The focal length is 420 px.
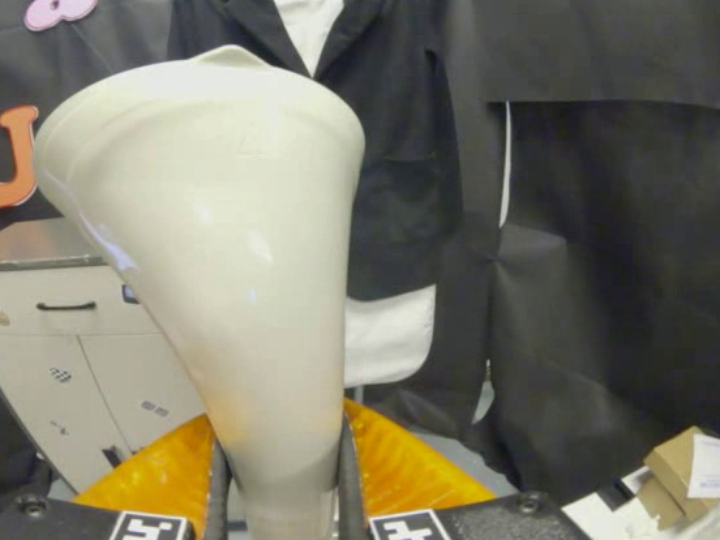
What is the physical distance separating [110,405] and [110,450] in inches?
6.91

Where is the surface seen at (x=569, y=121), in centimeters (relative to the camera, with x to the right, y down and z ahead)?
(54.8, -40.6, 90.4)

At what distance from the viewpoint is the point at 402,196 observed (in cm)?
63.1

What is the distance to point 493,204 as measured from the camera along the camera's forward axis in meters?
1.194

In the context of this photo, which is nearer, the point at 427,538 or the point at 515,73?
the point at 427,538

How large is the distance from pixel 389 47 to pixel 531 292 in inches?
35.38

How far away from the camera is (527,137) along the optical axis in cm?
107.8

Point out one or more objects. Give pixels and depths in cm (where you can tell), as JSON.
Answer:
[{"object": "white shirt", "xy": [311, 18], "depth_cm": 53.0}, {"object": "cardboard box", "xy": [677, 474]}, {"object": "white hem", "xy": [393, 337], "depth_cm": 75.2}, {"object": "black jacket", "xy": [397, 129], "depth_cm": 60.4}, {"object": "pale cabinet", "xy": [58, 337], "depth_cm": 59.0}]

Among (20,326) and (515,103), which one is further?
(515,103)

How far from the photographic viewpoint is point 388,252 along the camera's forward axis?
0.648 m

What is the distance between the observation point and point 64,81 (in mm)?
748

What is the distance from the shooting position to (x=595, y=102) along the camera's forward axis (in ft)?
2.617

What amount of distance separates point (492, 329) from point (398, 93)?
97.7 centimetres

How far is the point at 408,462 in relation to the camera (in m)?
0.105

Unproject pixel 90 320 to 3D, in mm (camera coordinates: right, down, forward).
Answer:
(-443, 107, 595)

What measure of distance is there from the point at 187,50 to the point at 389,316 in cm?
59.2

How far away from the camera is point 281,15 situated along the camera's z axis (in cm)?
51.5

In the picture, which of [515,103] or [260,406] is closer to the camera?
[260,406]
